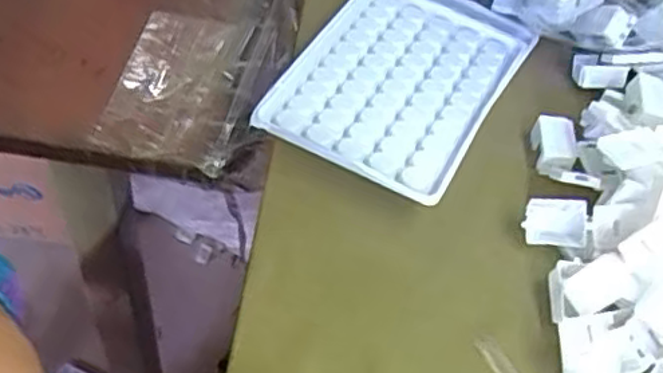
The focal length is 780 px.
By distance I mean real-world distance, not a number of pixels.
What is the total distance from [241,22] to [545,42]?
17.8 centimetres

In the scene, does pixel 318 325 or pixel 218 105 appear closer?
pixel 318 325

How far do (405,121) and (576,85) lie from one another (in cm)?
10.2

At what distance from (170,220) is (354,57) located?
81.1 centimetres

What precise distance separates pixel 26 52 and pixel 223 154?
0.130 meters

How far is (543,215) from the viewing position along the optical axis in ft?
1.111

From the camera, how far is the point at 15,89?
1.399 ft

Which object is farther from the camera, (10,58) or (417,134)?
(10,58)

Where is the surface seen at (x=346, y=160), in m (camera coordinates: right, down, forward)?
(0.007, -0.012, 0.345)

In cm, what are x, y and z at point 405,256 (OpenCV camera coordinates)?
(3.2, 3.1, 34.2)

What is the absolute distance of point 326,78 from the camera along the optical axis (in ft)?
1.233

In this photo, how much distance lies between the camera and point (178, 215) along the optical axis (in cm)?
112.1

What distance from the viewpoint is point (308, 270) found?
1.082 ft

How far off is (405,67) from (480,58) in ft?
0.133

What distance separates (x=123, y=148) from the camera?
1.349ft

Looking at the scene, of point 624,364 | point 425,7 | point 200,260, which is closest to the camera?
point 624,364

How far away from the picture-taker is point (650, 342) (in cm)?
30.1

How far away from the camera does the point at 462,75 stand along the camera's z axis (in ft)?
1.270

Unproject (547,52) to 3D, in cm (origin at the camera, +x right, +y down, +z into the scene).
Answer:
(11.5, -7.1, 41.4)

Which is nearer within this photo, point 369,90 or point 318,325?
point 318,325

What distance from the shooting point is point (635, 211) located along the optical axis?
325 millimetres

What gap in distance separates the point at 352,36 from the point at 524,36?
3.70 inches

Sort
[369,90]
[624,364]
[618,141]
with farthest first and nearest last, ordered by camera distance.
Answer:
[369,90] > [618,141] > [624,364]
